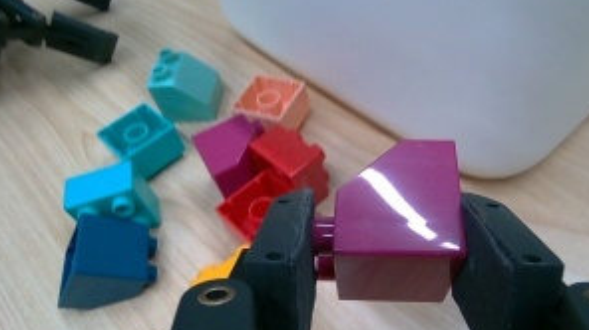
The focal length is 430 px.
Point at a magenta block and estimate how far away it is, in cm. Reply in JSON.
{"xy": [398, 231], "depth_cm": 9.6}
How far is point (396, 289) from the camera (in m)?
0.107
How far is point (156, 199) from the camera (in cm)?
22.6
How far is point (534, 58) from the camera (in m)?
0.147
